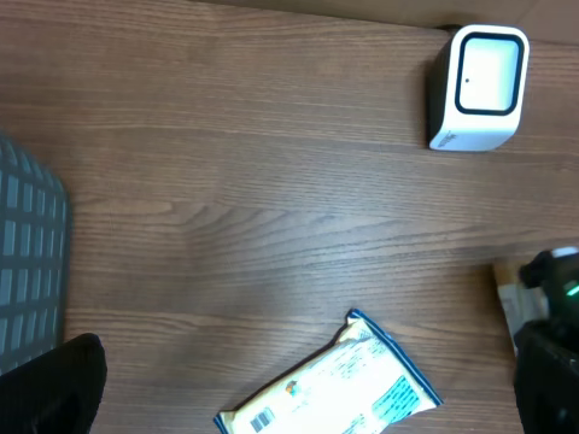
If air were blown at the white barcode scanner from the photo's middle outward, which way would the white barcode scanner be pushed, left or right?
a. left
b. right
b.
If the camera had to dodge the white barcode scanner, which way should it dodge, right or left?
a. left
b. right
a.
